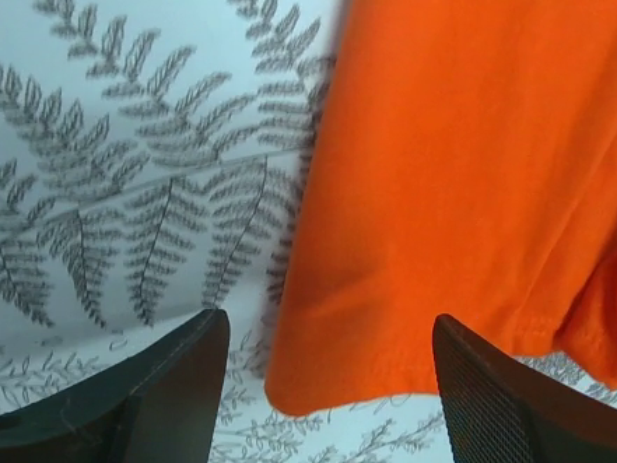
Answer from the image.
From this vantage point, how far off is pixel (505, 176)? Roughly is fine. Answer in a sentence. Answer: The camera is 17 cm from pixel (505, 176).
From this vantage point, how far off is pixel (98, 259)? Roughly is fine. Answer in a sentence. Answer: The camera is 14 cm from pixel (98, 259).
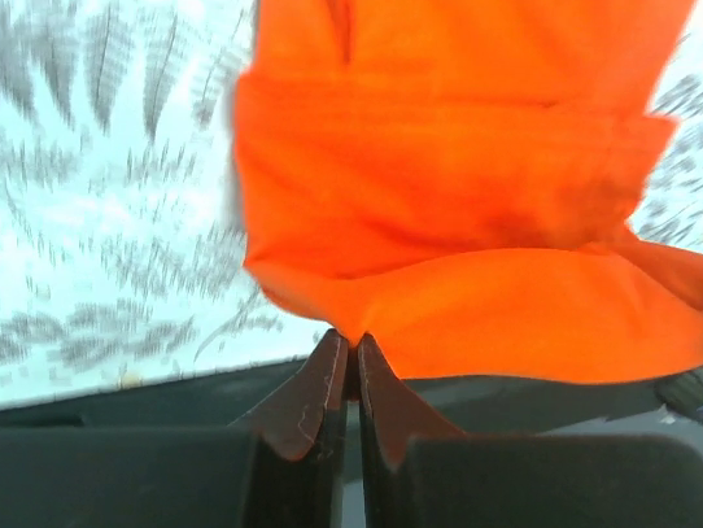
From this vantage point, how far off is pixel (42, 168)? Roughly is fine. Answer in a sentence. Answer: The camera is 21 cm from pixel (42, 168).
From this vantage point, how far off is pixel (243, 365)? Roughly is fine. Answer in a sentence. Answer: The camera is 29 cm from pixel (243, 365).
